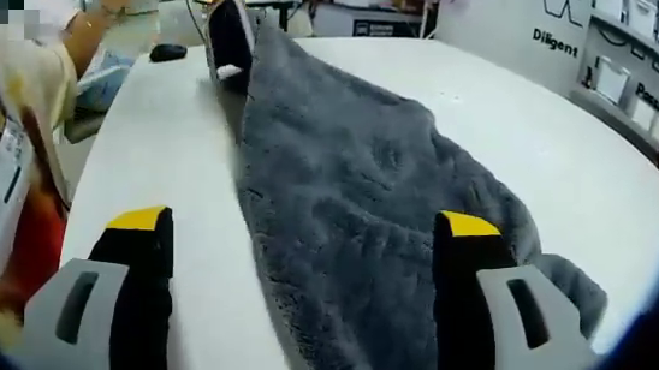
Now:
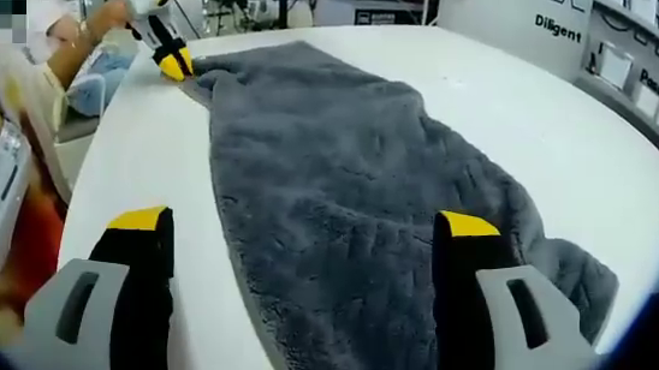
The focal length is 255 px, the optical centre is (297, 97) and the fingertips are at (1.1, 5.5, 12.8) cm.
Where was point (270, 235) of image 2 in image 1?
[292, 230]
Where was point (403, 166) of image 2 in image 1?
[415, 180]
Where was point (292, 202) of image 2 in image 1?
[314, 201]
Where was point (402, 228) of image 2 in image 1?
[412, 234]
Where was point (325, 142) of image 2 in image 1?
[341, 150]
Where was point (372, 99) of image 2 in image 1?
[386, 113]
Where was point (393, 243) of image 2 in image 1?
[403, 247]
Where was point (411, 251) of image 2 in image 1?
[419, 256]
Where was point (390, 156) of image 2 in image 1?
[403, 169]
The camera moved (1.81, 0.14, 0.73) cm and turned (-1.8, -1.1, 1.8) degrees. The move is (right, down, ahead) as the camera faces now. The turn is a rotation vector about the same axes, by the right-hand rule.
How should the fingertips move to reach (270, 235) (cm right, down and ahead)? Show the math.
Match in image 1: (292, 230)
Lens distortion: too large to triangulate
Depth by eye ≈ 15.6 cm
Right of the camera ≈ -1.9 cm
Down from the camera ≈ 9.5 cm
Offset = (right, down, depth) - fingertips = (-1.9, 9.5, 15.6) - (1.1, 5.5, 12.8) = (-3.0, 4.0, 2.8) cm
Between the fingers? no
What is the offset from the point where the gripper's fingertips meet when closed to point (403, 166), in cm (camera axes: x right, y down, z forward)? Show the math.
Match in image 1: (415, 180)
Lens distortion: too large to triangulate
Depth by eye ≈ 21.7 cm
Right of the camera ≈ 9.8 cm
Down from the camera ≈ 6.4 cm
Offset = (right, down, depth) - fingertips = (9.8, 6.4, 21.7) - (1.1, 5.5, 12.8) = (8.7, 0.9, 8.9) cm
Between the fingers? no
